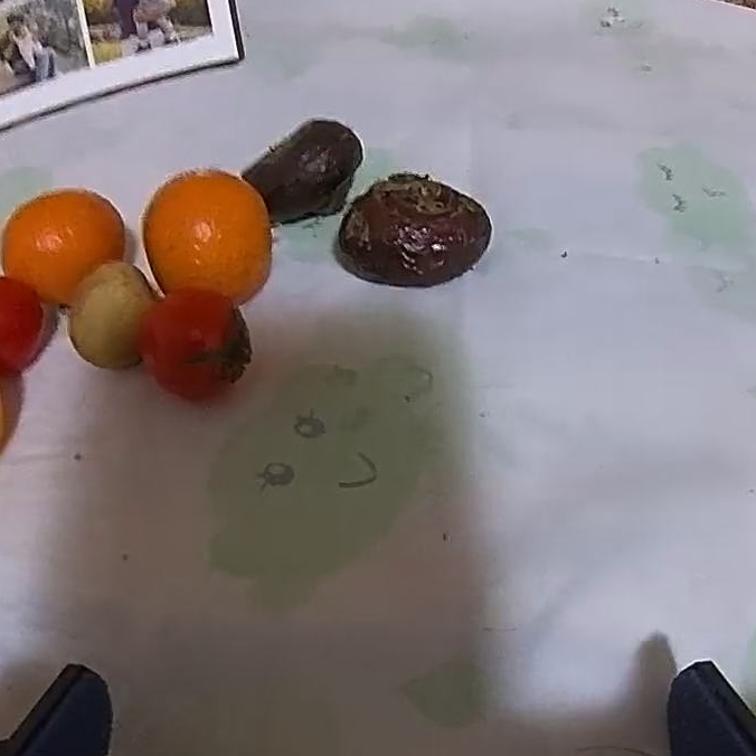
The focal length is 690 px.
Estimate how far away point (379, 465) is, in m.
0.148
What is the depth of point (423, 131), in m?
0.244
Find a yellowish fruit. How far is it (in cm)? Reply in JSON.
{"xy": [112, 303], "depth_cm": 15.9}
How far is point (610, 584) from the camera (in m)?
0.127
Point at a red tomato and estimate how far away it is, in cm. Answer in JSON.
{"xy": [194, 333], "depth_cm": 15.0}
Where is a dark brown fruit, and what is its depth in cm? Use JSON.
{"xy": [410, 228], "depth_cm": 17.3}
